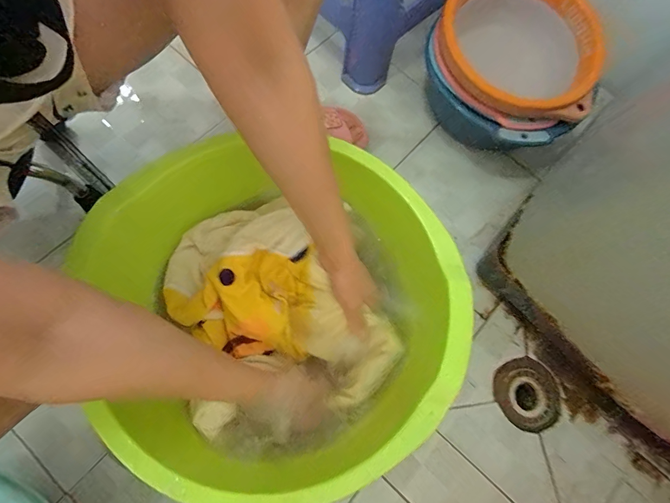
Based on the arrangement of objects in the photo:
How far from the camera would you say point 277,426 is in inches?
16.51

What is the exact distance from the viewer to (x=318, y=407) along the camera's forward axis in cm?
46.7

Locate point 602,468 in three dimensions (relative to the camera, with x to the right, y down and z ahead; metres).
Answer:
(0.383, 0.311, 0.519)

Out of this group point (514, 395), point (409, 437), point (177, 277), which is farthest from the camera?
point (514, 395)

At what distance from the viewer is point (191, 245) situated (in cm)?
51.2

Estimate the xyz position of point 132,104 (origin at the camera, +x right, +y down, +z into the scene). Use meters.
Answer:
(-0.361, -0.263, 0.647)

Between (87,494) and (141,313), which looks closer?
(141,313)

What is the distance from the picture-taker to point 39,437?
50.5 centimetres

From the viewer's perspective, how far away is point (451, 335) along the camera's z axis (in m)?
0.43

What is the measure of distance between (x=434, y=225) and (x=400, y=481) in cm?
37.1

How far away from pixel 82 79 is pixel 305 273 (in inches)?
12.83

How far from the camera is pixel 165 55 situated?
0.69 m

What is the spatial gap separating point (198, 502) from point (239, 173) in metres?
0.45

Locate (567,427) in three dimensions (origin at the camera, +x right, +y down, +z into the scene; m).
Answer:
(0.354, 0.267, 0.551)

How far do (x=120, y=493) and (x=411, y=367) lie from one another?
0.43 m

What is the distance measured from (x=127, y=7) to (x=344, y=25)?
412 millimetres

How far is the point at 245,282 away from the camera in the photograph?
0.47m

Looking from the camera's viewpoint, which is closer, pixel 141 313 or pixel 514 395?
pixel 141 313

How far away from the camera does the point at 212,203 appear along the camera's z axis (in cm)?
58.3

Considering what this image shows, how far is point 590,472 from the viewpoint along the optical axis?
0.52m

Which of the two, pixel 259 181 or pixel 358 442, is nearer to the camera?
pixel 358 442

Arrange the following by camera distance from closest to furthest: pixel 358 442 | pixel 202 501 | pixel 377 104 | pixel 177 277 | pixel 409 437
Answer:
pixel 202 501 < pixel 409 437 < pixel 358 442 < pixel 177 277 < pixel 377 104

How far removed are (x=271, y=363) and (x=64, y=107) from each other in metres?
0.38
